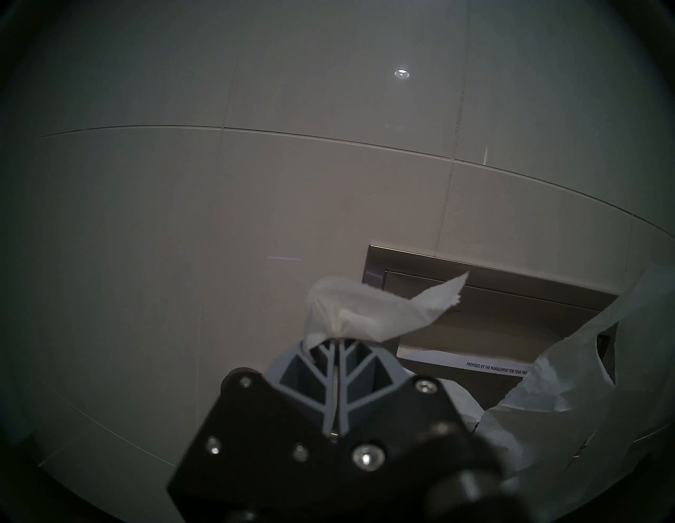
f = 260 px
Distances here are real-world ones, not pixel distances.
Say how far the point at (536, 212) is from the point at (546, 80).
Around 18.2 centimeters
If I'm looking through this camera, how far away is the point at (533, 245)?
Around 29.5 centimeters
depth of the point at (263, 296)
Around 34.1 centimeters
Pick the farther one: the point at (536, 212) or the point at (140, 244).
The point at (140, 244)
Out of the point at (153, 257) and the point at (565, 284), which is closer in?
The point at (565, 284)
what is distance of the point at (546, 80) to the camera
Around 26.5 centimeters
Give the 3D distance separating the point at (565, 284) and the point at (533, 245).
Around 6.9 centimeters
